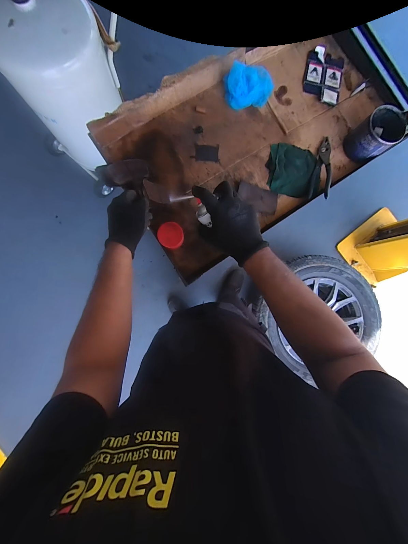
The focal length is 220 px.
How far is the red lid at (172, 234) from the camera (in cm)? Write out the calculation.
Edges: (170, 221), (170, 249)
Real size ≈ 7.3 cm
Size in pixels = 249 - 221 = 28 px
Depth = focal length × real size / size in pixels = 220 × 7.3 / 28 = 57.4 cm
